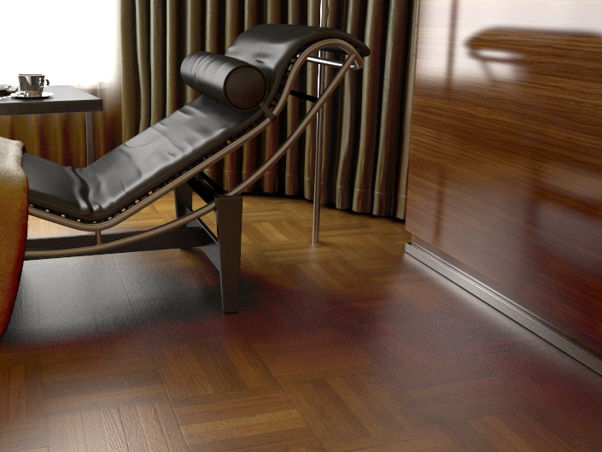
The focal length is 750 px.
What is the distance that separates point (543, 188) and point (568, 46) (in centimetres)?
37

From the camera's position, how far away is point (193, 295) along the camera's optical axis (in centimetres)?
228

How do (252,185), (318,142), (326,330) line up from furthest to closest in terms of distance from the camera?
(252,185) → (318,142) → (326,330)

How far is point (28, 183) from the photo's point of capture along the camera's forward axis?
1.91m

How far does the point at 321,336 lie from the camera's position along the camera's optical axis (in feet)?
6.68

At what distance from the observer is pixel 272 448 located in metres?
1.52

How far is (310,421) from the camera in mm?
1622

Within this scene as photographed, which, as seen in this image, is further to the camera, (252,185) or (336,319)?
(252,185)

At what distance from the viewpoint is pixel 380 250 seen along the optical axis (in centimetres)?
276

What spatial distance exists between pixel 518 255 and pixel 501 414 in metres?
0.57

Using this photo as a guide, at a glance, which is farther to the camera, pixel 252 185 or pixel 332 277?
pixel 252 185

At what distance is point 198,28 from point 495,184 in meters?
1.70

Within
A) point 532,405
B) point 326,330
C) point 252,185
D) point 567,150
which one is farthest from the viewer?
point 252,185

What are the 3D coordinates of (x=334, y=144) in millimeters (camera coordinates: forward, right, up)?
(3263, 144, 352)

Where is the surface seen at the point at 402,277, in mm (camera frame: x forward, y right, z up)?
(2500, 331, -166)

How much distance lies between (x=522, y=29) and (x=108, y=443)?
146 centimetres

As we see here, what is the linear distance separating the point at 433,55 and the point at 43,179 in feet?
4.20

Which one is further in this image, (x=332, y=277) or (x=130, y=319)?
(x=332, y=277)

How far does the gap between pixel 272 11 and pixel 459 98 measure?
1.21 metres

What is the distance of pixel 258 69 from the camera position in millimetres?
2040

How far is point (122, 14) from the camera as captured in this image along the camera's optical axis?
137 inches

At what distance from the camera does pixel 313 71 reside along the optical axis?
10.5ft

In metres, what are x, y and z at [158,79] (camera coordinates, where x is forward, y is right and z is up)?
(3.46, -0.66, 0.68)
